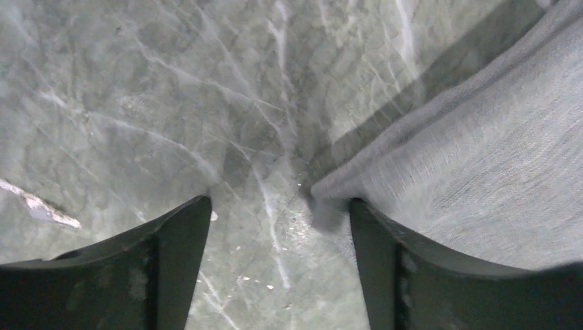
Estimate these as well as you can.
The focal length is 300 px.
Operator: If I'm looking through this camera, how far away is the small white scrap located at (43, 212)? Report lengths in mm. Use a full sentence.
Robot: The estimated depth of the small white scrap located at (43, 212) from the camera is 150 mm.
Operator: If the gripper moves 30 mm in the direction it points, is it still short of the cloth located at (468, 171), or not?
Robot: no
Operator: Is the tool tip left of the cloth?
Robot: yes
Operator: In the left-right direction, how far is the small white scrap located at (43, 212) from the fingers? Report lengths in mm. Use a full sentence.
Robot: The TCP must translate sideways to align with the small white scrap located at (43, 212), by 120 mm to the left.
